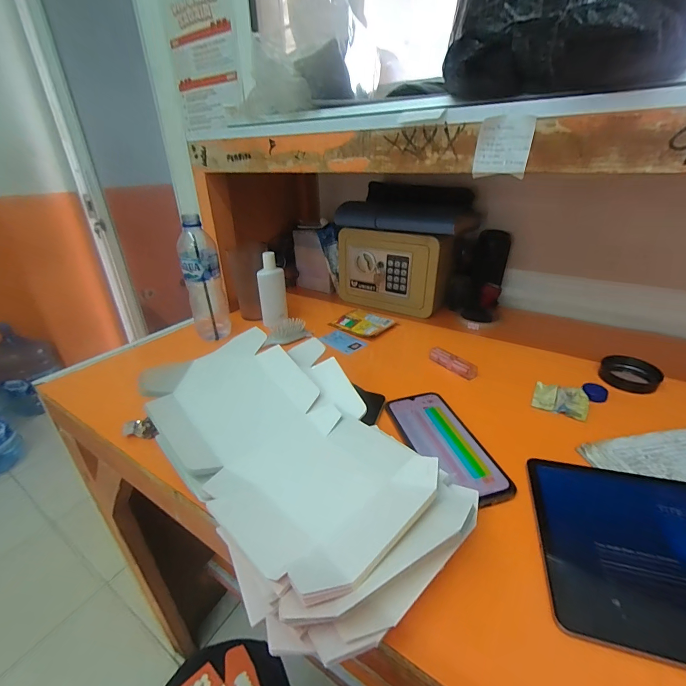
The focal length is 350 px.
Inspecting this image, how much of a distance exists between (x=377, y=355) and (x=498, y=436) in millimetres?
232

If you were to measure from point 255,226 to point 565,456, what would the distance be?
72.7cm

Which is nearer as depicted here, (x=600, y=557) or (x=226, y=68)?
(x=600, y=557)

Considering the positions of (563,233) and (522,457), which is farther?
(563,233)

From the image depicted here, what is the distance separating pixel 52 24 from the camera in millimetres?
1396

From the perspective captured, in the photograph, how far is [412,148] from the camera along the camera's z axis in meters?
0.433

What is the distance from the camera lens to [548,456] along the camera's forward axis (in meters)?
0.390

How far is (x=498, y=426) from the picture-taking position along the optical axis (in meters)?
0.438

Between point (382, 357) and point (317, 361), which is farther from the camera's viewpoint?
point (382, 357)

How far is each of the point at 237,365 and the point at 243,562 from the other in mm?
224

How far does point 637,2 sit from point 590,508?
1.389 ft

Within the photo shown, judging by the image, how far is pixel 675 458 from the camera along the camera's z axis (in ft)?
1.230

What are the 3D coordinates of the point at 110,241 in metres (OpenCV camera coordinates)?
(-1.245, -0.543, 1.856)

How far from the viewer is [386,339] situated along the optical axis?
2.110ft

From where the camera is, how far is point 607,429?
0.424 meters

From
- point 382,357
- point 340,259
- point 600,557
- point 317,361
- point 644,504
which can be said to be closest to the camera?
point 600,557

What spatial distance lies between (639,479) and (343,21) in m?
0.680

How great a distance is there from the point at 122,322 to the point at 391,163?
206.4 cm

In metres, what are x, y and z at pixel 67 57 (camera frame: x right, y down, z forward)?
(-1.153, -1.191, 1.450)

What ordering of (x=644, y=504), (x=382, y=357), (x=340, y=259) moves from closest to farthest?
(x=644, y=504), (x=382, y=357), (x=340, y=259)

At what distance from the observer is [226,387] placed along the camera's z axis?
0.413 metres

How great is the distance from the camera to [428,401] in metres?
0.470

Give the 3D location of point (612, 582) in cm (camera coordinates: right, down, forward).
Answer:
(21.2, 18.8, 27.3)
